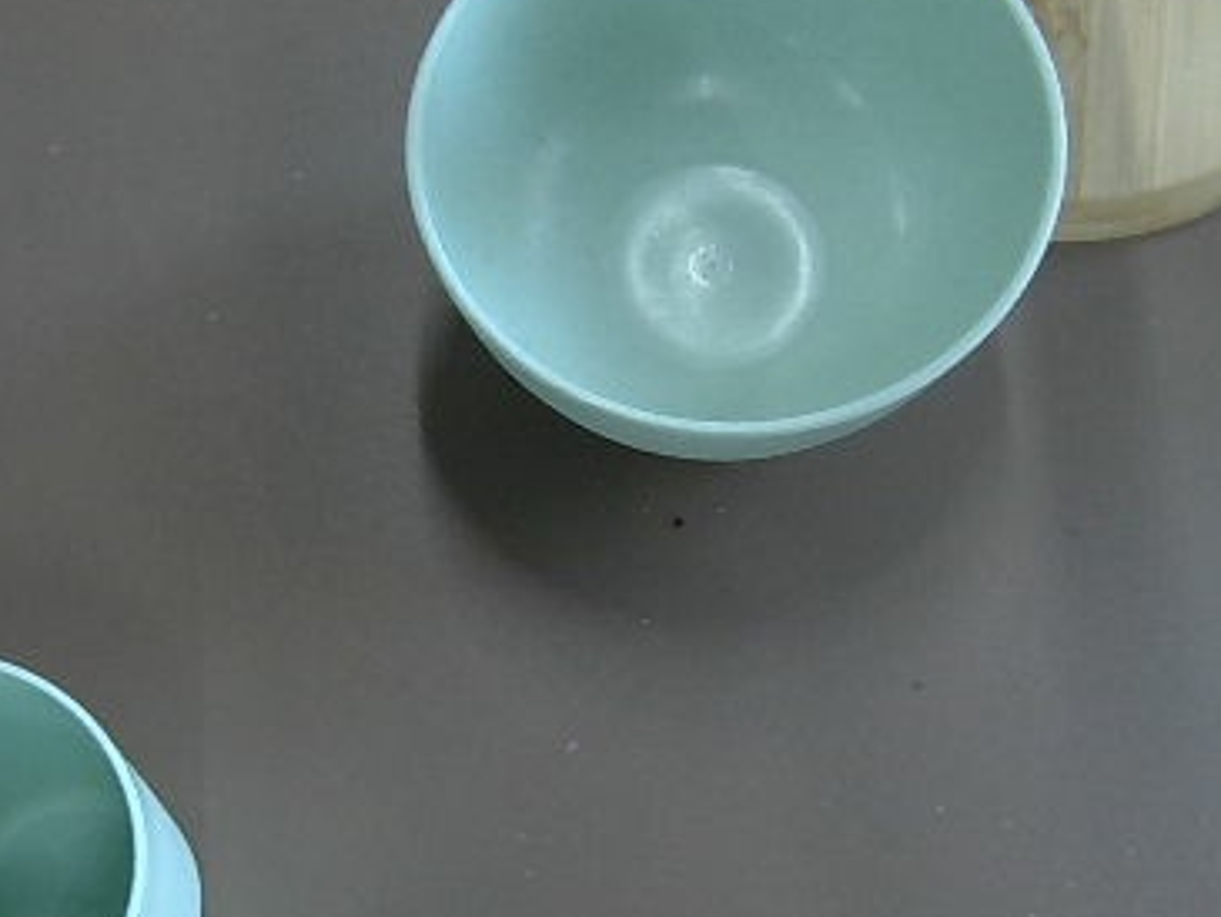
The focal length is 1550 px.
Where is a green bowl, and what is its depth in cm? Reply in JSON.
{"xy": [740, 138], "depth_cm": 36.6}
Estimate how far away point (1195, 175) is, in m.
0.361
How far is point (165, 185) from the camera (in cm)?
38.8
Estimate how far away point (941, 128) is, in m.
0.340
